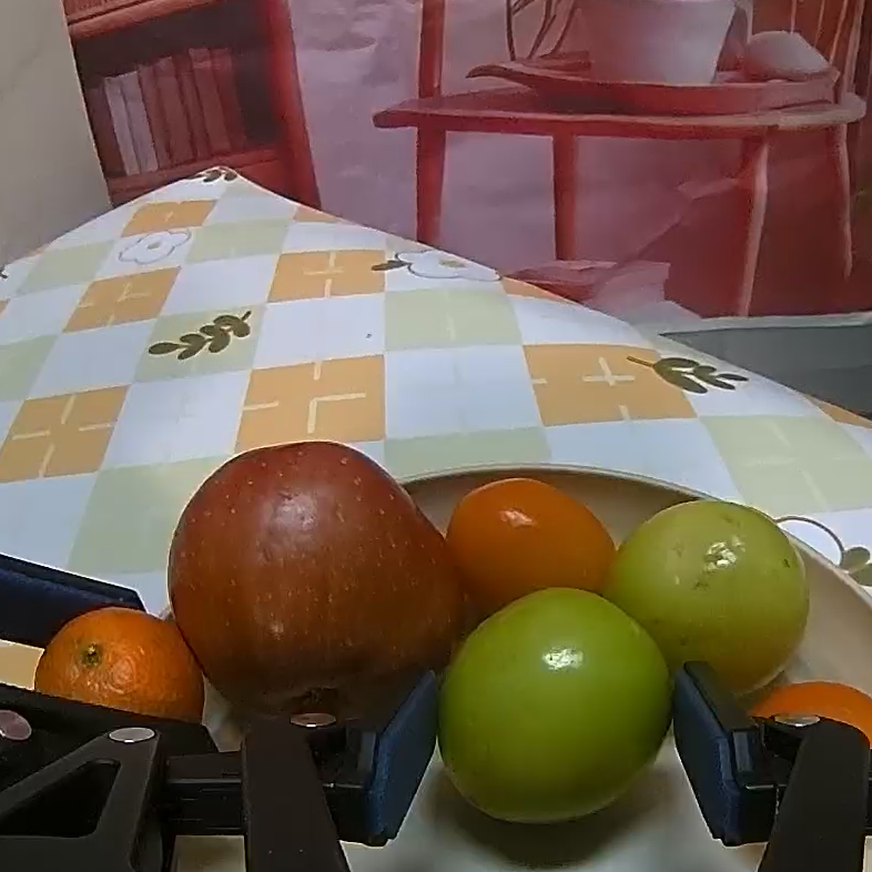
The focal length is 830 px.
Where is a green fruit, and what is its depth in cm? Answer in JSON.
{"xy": [710, 579], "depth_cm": 17.3}
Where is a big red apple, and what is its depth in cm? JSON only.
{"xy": [311, 574], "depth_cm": 15.7}
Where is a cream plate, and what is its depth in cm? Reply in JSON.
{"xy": [871, 635], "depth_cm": 18.2}
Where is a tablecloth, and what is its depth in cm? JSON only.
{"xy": [327, 391], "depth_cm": 30.2}
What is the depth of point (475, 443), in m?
0.28
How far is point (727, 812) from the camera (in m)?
0.10
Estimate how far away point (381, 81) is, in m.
0.65
